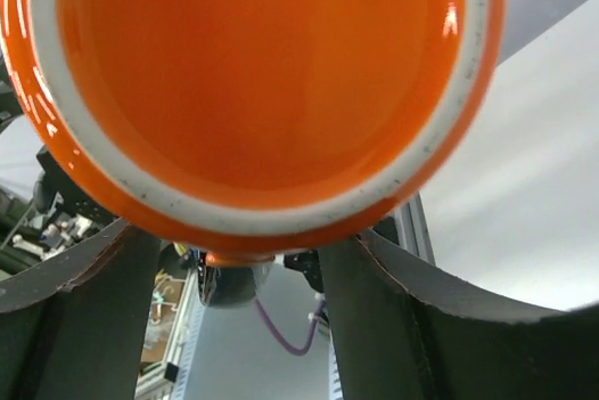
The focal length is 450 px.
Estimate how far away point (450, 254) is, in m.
0.481
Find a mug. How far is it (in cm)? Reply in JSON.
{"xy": [251, 55], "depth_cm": 7.5}
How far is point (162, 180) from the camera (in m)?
0.070
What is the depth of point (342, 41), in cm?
7.6
